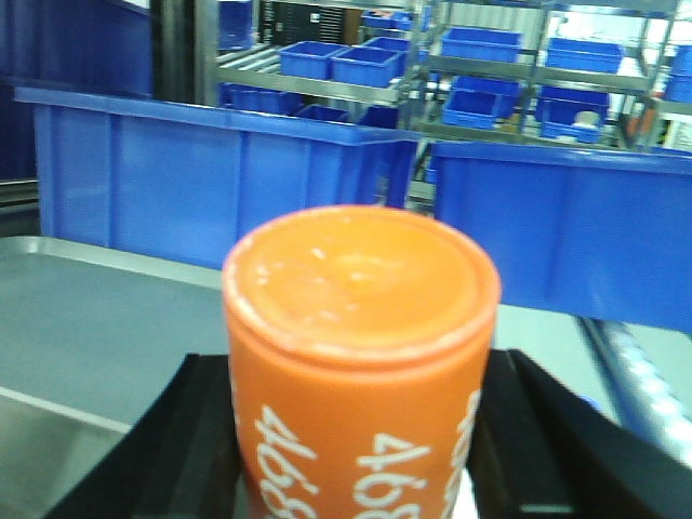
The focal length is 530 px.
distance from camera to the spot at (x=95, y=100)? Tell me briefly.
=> Somewhere near 49.4 centimetres.
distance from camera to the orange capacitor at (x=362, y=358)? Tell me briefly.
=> Somewhere near 7.1 centimetres.
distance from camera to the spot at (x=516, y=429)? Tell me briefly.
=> Somewhere near 8.8 centimetres.
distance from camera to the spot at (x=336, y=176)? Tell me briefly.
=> Somewhere near 46.8 centimetres.
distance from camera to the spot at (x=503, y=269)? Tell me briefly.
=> Somewhere near 58.7 centimetres.
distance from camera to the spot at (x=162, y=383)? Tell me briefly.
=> Somewhere near 34.3 centimetres.
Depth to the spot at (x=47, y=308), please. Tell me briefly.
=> Close to 41.5 centimetres.
